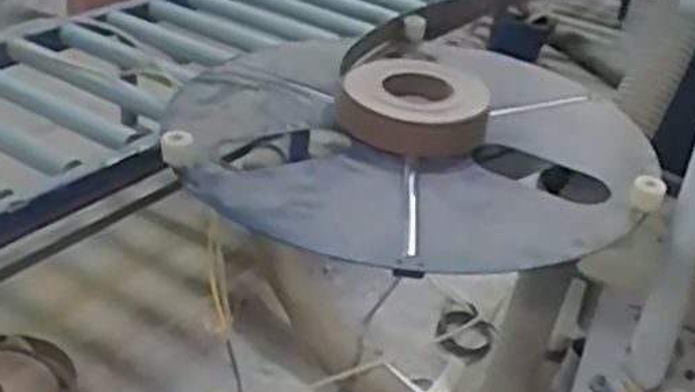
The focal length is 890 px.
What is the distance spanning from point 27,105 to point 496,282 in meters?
1.44

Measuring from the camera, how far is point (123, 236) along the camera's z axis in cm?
284.1

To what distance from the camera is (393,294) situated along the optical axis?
2475 mm

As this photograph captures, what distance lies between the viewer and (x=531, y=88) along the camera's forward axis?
1485mm

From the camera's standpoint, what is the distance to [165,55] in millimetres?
2900

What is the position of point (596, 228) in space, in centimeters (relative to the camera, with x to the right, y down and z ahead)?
(31.8, 4.2, 113.0)

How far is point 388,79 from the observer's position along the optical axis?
4.424 ft

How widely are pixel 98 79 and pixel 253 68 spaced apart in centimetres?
109.5

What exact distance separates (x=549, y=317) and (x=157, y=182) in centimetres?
136.6

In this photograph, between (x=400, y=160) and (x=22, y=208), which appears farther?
(x=22, y=208)

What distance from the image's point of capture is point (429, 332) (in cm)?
247.6

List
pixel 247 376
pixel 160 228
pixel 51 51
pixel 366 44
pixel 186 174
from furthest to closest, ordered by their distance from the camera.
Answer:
pixel 160 228 → pixel 51 51 → pixel 247 376 → pixel 366 44 → pixel 186 174

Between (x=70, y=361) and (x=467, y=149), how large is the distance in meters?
1.34

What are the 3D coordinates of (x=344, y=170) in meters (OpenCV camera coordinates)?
(-0.004, -0.036, 1.235)

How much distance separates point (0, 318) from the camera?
7.836ft

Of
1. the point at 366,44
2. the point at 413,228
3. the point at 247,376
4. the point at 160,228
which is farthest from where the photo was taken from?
the point at 160,228

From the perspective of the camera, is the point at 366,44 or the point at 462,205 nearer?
the point at 462,205

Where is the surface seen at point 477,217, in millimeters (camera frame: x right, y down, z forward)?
(167, 28, 1142)

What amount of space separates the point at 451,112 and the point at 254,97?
33.5 centimetres

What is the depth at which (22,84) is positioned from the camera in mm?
2524

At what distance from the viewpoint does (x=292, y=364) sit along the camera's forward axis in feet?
8.41

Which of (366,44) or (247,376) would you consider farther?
(247,376)

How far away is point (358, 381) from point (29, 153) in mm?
1247
